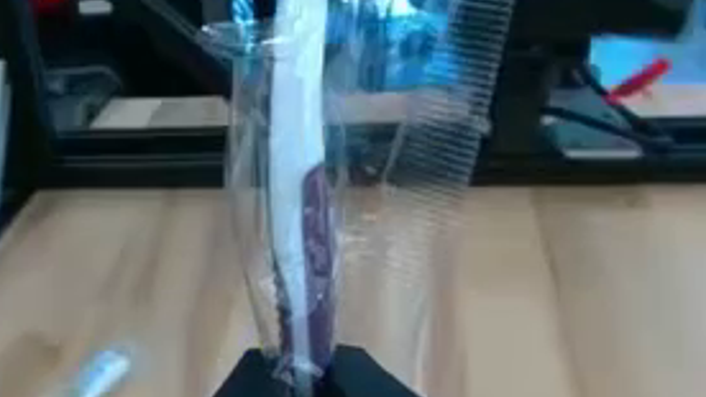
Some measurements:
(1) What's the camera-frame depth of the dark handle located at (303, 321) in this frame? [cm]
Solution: approx. 10.4 centimetres
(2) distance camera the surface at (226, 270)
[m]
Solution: approx. 0.526 metres
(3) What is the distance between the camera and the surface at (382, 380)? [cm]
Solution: approx. 9.5 centimetres
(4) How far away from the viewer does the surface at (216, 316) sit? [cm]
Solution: approx. 48.0 centimetres
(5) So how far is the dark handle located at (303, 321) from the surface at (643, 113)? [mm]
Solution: approx. 611 millimetres
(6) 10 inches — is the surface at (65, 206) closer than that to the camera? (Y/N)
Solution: N
